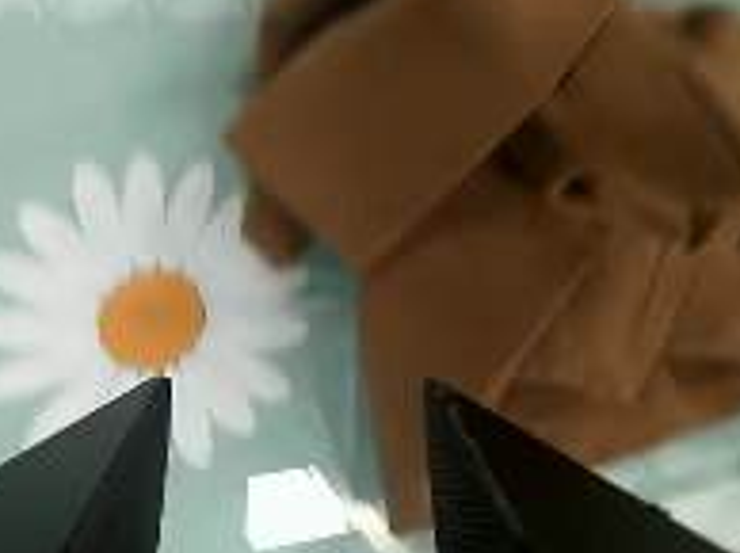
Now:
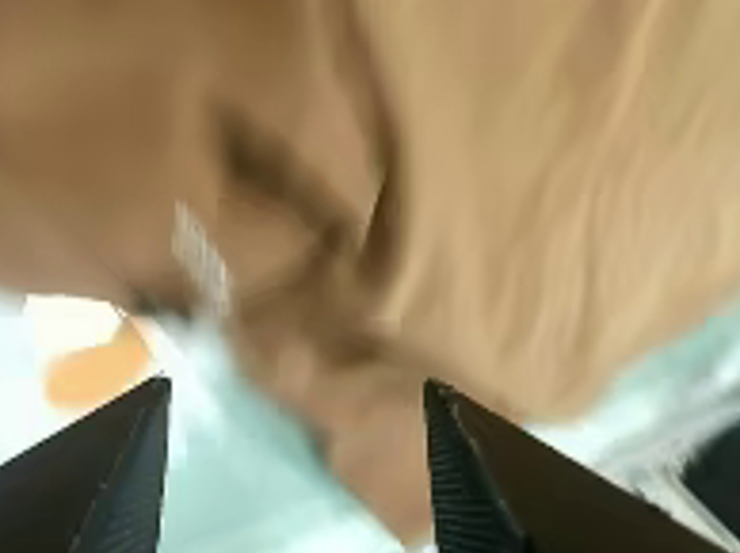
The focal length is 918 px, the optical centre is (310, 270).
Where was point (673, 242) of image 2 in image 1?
out of view
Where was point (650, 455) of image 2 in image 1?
out of view
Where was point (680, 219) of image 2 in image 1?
out of view
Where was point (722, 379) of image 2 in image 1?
out of view
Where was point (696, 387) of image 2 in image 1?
out of view
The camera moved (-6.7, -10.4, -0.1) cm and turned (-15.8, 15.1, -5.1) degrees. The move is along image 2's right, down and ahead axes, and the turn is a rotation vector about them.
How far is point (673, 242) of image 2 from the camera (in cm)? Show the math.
Match in image 1: out of view, so can't triangulate
Depth ≈ 51.2 cm
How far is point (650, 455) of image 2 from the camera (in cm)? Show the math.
Match in image 1: out of view, so can't triangulate
Depth ≈ 64.9 cm
